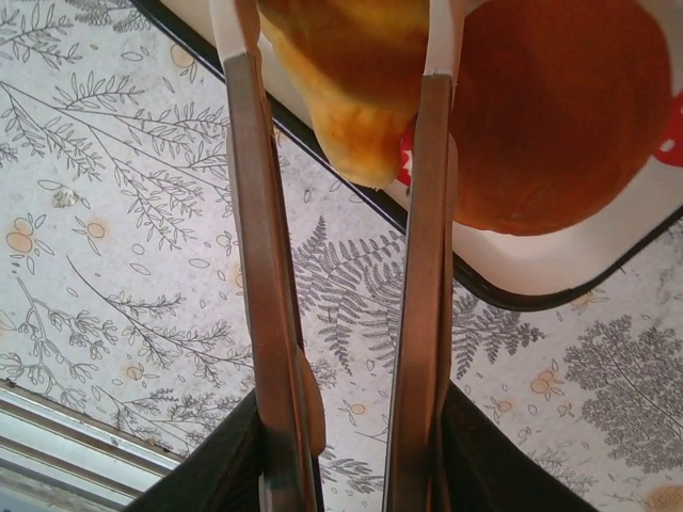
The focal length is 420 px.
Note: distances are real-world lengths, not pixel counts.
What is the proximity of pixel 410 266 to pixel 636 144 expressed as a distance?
0.386 feet

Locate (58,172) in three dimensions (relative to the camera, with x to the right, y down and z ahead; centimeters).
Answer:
(-13.7, -4.2, 19.8)

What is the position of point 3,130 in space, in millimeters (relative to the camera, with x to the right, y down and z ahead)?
(-157, -60, 190)

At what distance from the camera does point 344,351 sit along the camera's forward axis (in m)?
0.23

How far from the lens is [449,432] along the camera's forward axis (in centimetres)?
6.7

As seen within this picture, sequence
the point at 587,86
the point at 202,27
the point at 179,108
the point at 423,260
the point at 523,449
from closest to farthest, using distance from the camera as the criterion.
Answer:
1. the point at 423,260
2. the point at 587,86
3. the point at 202,27
4. the point at 179,108
5. the point at 523,449

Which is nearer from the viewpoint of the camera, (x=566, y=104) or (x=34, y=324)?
(x=566, y=104)

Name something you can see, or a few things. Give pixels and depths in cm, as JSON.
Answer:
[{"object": "strawberry-print tray", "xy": [534, 283], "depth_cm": 20.4}, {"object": "golden pastry", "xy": [347, 96], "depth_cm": 13.7}, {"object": "round brown bun", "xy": [555, 117], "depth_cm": 13.6}]

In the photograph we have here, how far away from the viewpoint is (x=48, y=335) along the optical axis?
23.4 centimetres

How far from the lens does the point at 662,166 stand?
18.7cm

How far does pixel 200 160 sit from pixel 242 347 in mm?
105

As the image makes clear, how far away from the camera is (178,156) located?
0.19m

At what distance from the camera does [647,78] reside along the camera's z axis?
0.445 feet

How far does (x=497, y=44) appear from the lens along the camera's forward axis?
13.5 centimetres

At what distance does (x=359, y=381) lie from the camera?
243 millimetres

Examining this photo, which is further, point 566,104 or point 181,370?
point 181,370

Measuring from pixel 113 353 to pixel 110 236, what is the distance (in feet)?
0.24
